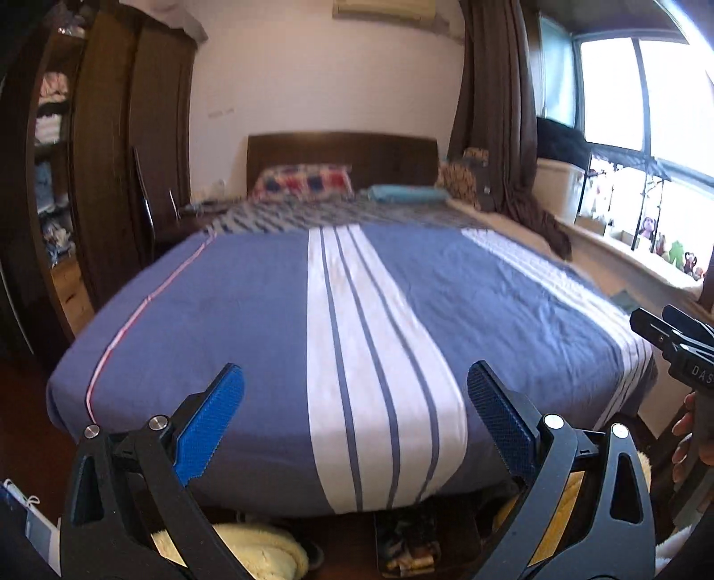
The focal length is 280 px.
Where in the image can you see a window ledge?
(625,263)

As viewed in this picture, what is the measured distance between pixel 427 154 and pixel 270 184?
49.09 inches

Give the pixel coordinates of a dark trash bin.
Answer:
[415, 551]

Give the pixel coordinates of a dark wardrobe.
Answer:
(112,179)

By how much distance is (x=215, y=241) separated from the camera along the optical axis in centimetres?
92.1

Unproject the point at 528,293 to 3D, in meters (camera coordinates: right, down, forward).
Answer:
(0.449, 0.016, 0.628)

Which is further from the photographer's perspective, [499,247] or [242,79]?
[242,79]

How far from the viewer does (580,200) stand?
3.661 feet

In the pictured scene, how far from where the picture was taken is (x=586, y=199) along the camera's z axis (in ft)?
3.62

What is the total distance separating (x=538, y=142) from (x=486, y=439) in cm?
168.4

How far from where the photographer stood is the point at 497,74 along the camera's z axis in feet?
4.01

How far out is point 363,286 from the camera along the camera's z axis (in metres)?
0.62

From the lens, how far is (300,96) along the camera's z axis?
5.619ft

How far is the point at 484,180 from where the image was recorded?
1.64 metres

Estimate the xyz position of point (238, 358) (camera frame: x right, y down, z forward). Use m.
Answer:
(-0.185, 0.109, 0.386)

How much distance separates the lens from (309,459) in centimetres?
28.5

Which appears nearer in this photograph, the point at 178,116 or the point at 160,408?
the point at 160,408

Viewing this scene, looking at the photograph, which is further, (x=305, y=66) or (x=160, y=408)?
(x=305, y=66)

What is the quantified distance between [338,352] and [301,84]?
6.996 ft

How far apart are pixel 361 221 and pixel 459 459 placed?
3.497 ft
